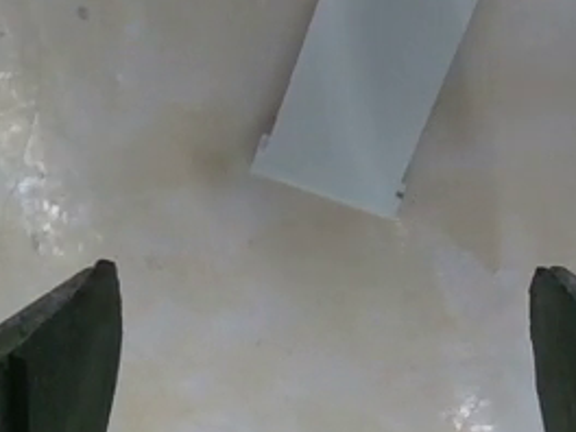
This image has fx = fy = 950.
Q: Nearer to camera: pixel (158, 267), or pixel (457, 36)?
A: pixel (457, 36)
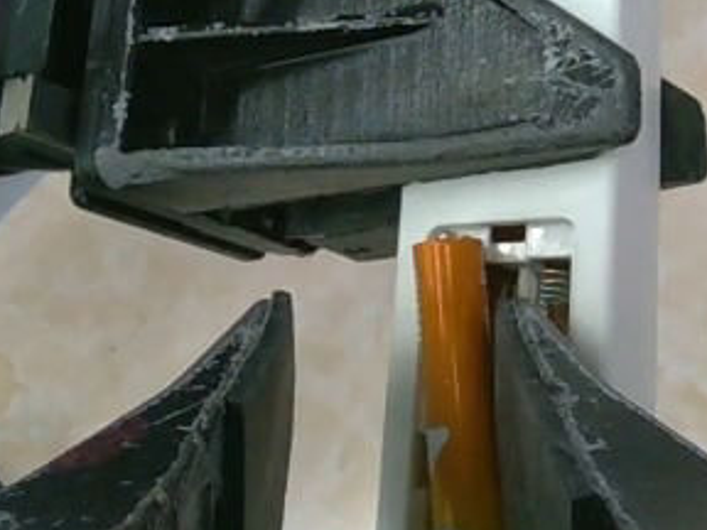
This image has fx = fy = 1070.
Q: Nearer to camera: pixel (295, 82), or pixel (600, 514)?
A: pixel (600, 514)
